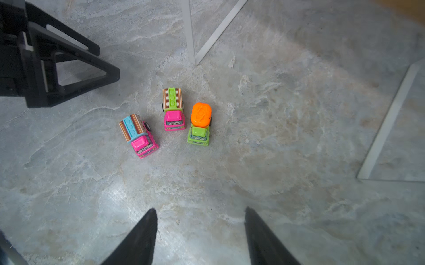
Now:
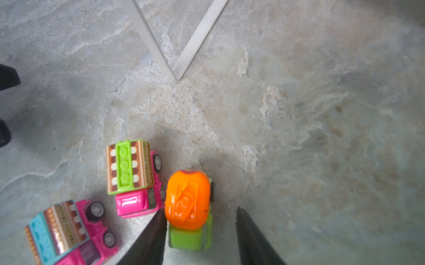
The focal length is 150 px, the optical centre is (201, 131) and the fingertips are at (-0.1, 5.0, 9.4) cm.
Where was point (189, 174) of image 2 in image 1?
[203, 103]
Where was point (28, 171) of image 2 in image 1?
[102, 105]
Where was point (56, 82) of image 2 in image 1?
[120, 57]
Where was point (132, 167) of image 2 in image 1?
[176, 99]
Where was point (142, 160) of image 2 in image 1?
[180, 97]
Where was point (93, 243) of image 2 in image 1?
[149, 137]
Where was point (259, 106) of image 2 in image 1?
[238, 84]
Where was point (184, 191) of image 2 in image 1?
[201, 109]
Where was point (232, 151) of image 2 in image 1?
[222, 104]
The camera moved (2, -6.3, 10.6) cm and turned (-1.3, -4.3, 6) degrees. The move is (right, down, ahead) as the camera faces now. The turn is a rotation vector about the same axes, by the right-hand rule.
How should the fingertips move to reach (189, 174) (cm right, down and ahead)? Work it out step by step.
Same point in image 1: (203, 103)
Lens distortion: small
Corrected for the turn = (203, 103) rotated by (1.3, 4.3, -6) degrees = (211, 99)
Parallax in y = 99 - 174 = -75 px
Pixels from centre = 99 - 131 = -32 px
Depth = (focal length * move down - pixels from centre * move ahead) / parallax = (150 * (-6.3) - (-32) * 10.6) / (-75) = (-945 - (-339.2)) / (-75) = -605.8 / (-75) = 8.1 cm
Right of the camera = (x - centre x) * depth / focal length = (189 - 201) * 8.1 / 150 = -0.6 cm
Down from the camera = (y - centre y) * depth / focal length = (174 - 131) * 8.1 / 150 = 2.3 cm
Offset = (right, down, depth) - fingertips = (-0.6, 2.3, 8.1) - (-0.1, 5.0, 9.4) = (-0.5, -2.7, -1.3) cm
Between the fingers? no
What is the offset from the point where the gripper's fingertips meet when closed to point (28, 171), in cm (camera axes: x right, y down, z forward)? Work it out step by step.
Same point in image 1: (102, 105)
Lens distortion: small
Corrected for the turn = (102, 105) rotated by (1.3, 4.3, -6) degrees = (115, 112)
Parallax in x = 115 - 28 = 87 px
Pixels from centre = 115 - 201 = -86 px
Depth = (focal length * move right - pixels from centre * move ahead) / parallax = (150 * 2 - (-86) * 10.6) / 87 = (300 - (-911.6)) / 87 = 1211.6 / 87 = 13.9 cm
Right of the camera: about -16.1 cm
Down from the camera: about 3.4 cm
Offset = (right, down, depth) - fingertips = (-16.1, 3.4, 13.9) - (-0.1, 5.0, 9.4) = (-16.0, -1.6, 4.5) cm
Between the fingers? no
